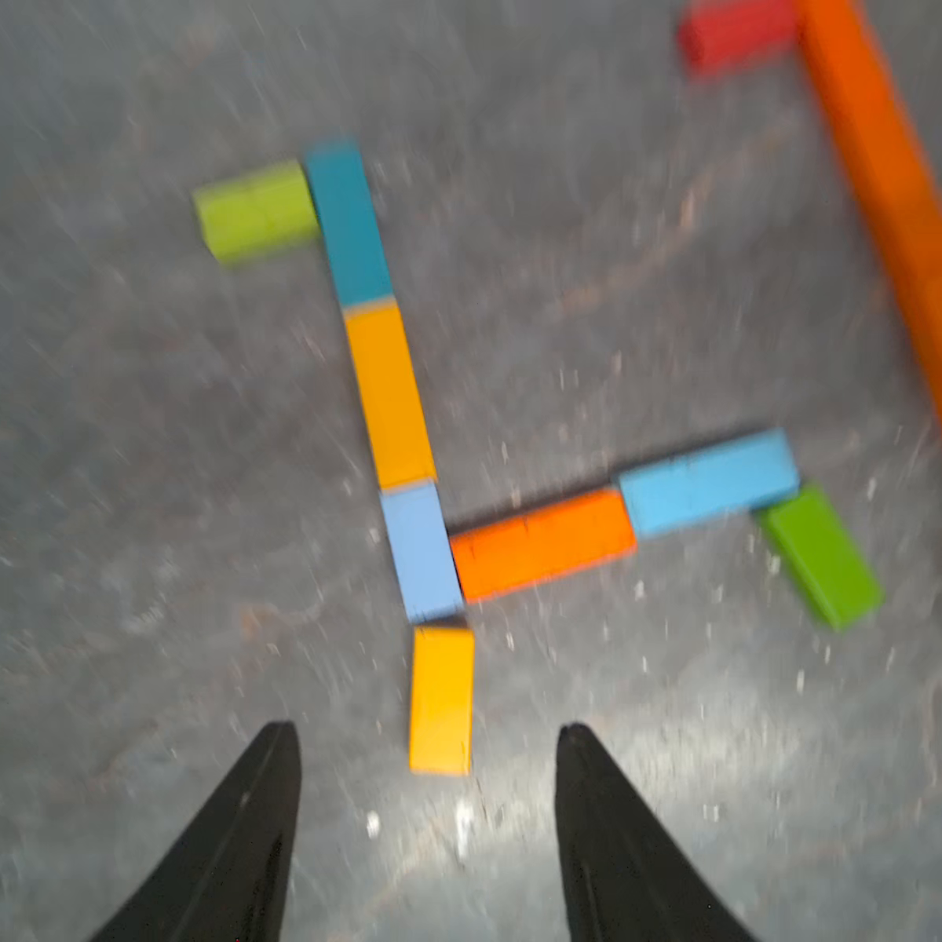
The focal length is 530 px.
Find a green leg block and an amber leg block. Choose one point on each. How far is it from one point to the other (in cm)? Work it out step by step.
Green leg block: at (820, 556), depth ≈ 25.8 cm
Amber leg block: at (441, 699), depth ≈ 25.2 cm
Gap across the image ≈ 19.7 cm
Depth gap = 25.8 − 25.2 = 0.6 cm
Distance = √(gap across the image² + depth gap²) = √(19.7² + 0.6²) = 19.7 cm
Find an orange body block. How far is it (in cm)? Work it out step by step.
Pixel: (543, 542)
Edges: (457, 572), (628, 517)
Span in the image = √((628 − 457)² + (572 − 517)²) = 180 px
Physical span ≈ 8.9 cm
Distance from the camera = focal length × physical span ÷ span in the image = 530 × 8.9 ÷ 180 = 26.2 cm
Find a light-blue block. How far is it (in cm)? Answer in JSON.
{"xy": [420, 552], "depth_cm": 26.2}
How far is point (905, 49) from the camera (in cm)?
30.7
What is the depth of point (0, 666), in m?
0.273
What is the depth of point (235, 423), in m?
0.286
